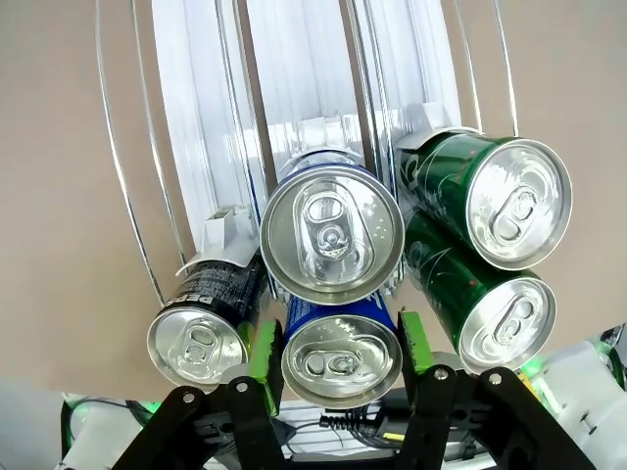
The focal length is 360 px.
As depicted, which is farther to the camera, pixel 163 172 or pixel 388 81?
pixel 163 172

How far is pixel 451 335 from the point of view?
0.149 m

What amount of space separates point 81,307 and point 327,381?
0.290 meters

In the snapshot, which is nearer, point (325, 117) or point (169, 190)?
point (325, 117)

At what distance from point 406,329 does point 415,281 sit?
0.086 meters

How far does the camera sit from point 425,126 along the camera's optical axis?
0.217 metres

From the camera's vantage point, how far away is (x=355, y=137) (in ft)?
0.800

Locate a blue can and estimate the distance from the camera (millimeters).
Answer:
(342, 361), 133 millimeters

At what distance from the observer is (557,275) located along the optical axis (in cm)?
28.5

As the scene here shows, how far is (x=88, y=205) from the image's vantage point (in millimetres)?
266

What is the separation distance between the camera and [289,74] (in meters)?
0.229

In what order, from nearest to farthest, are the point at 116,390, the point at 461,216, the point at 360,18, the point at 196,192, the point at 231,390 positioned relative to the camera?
the point at 231,390, the point at 461,216, the point at 360,18, the point at 196,192, the point at 116,390

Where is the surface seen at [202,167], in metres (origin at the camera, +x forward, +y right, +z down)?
(0.251, -0.082, -0.053)

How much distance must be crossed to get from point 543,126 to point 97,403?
0.745 metres

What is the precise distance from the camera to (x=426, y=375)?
0.102 meters

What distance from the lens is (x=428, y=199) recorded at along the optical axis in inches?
6.75

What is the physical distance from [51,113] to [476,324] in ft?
1.145

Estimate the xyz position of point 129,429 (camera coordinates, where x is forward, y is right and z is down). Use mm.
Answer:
(492, -315, 326)
